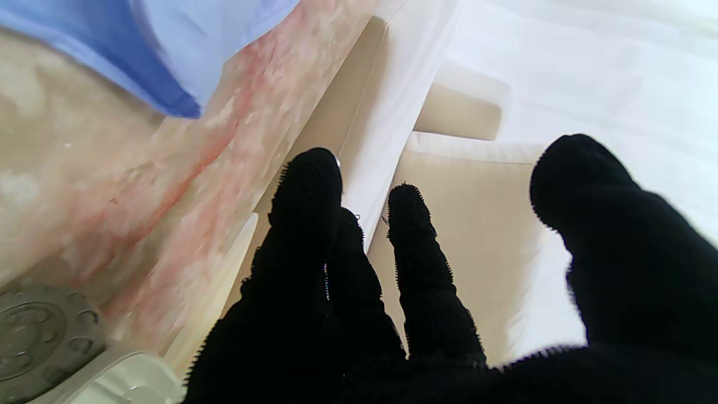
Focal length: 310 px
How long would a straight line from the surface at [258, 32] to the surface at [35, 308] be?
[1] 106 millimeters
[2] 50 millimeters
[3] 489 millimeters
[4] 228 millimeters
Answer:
[4] 228 millimeters
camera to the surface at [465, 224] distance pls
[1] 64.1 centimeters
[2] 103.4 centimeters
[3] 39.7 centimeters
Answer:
[3] 39.7 centimeters
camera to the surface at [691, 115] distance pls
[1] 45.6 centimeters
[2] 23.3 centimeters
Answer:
[1] 45.6 centimeters
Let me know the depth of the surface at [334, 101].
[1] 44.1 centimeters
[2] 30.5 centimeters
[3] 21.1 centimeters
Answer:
[1] 44.1 centimeters
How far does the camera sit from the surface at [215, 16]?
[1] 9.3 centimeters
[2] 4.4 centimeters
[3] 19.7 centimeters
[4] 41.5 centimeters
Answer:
[3] 19.7 centimeters
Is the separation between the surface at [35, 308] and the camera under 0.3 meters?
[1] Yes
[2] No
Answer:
[1] Yes
